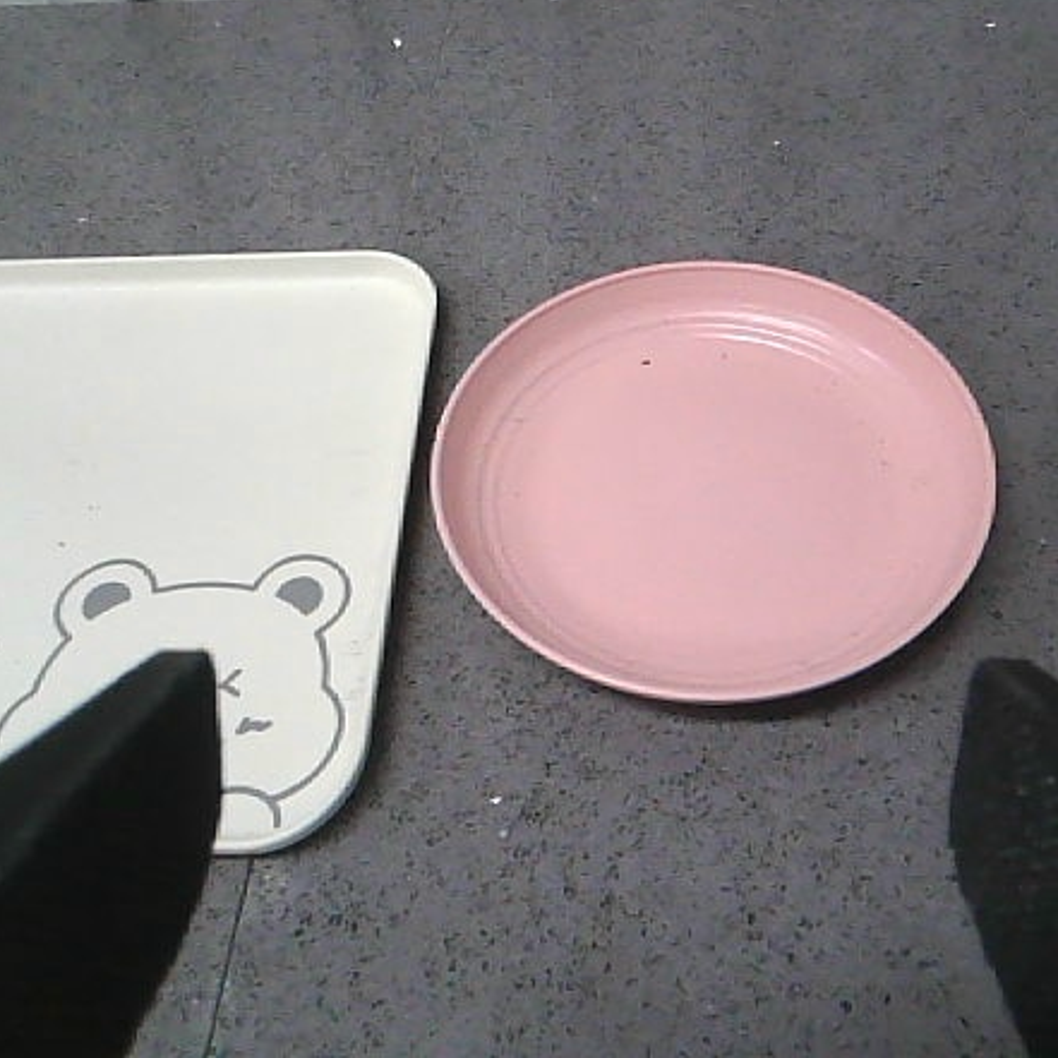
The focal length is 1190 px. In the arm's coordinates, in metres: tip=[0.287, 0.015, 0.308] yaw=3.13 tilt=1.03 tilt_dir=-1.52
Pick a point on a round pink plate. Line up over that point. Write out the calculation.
Round pink plate: at (713, 471)
Spot straight below the gripper: below the image
Offset right in the image ≈ 0.024 m
Offset up in the image ≈ 0.219 m
Image right, in the arm's axes = (cos(yaw), sin(yaw)) = (cos(3.13), sin(3.13)) = (-1.000, 0.012)
Image up, in the arm's axes = (-sin(yaw), cos(yaw)) = (-0.012, -1.000)
Move = offset right × image right + offset up × image up = 0.024 × (-1.000, 0.012) + 0.219 × (-0.012, -1.000) = (-0.027, -0.219) m
Target = tip + move = (0.287, 0.015) + (-0.027, -0.219) = (0.260, -0.204) m
Distance to move = √((-0.027)² + (-0.219)²) = 0.221 m
Lined up before moving (within 0.02 m)? 0.221 ≥ 0.02, so no
